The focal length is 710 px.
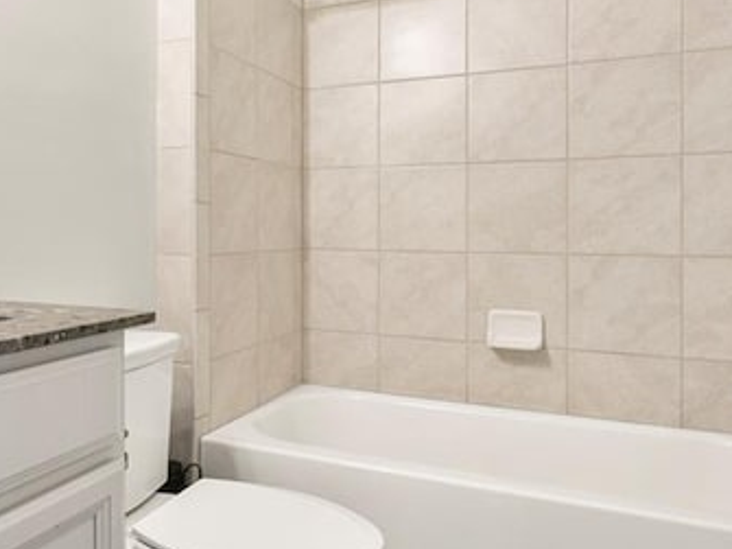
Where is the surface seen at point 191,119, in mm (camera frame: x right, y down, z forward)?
(-461, -408, 1805)

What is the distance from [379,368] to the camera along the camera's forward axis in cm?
252

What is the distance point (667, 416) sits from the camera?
228 cm

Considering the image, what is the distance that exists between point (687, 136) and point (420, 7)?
0.89 meters

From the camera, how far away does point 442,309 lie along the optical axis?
2.45 meters

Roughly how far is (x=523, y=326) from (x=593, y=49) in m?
0.87

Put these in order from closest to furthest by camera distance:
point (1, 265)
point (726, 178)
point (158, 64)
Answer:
1. point (1, 265)
2. point (158, 64)
3. point (726, 178)

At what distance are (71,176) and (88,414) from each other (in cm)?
87

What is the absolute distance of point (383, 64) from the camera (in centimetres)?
245

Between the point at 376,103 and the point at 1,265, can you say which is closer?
the point at 1,265

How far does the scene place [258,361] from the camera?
222cm

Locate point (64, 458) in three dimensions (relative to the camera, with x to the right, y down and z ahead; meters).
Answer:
(-0.42, 0.25, 0.93)

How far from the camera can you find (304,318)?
2582 millimetres

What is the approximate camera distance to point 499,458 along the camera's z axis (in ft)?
7.66

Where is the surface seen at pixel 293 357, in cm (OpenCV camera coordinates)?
(-26, 29, 251)

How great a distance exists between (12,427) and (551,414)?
1841 millimetres

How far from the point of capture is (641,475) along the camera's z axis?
223cm

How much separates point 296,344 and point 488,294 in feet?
2.19

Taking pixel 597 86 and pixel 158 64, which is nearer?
pixel 158 64

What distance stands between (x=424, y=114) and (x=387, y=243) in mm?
445

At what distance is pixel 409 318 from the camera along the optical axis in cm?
248

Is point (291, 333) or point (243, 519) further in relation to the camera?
point (291, 333)

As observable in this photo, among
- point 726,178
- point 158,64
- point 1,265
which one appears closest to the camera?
point 1,265
